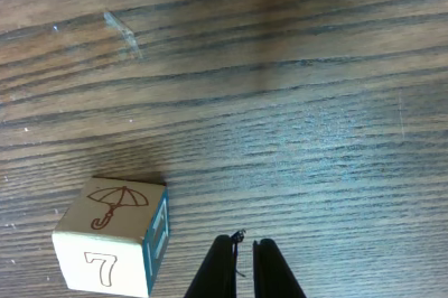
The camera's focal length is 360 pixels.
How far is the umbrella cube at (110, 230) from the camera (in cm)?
12.7
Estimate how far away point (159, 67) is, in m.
0.117
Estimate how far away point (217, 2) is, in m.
0.105
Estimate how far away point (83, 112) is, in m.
0.128
